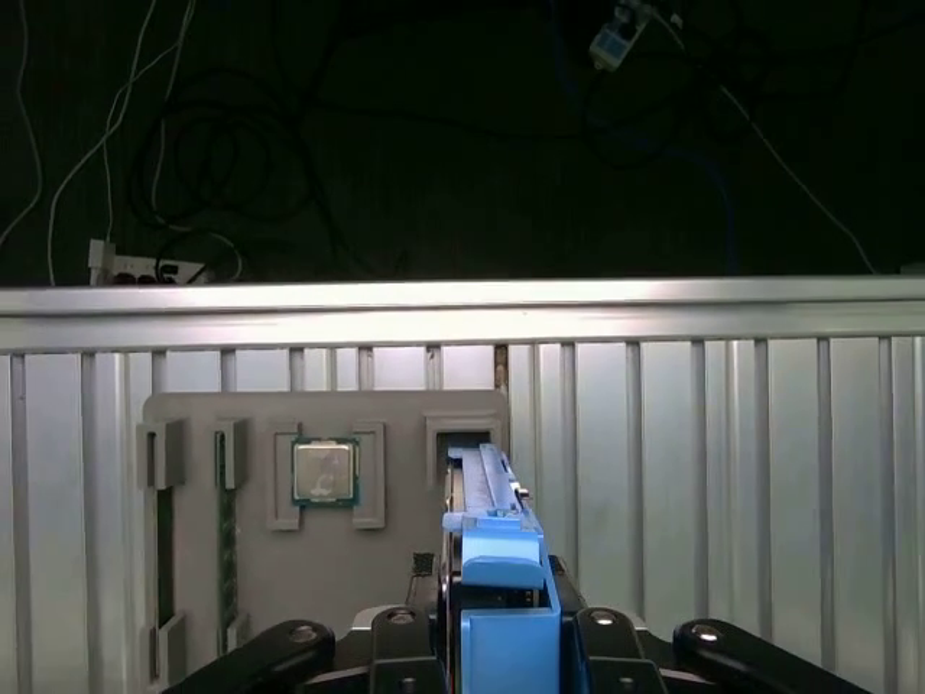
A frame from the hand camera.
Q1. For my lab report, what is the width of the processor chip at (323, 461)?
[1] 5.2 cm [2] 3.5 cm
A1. [2]

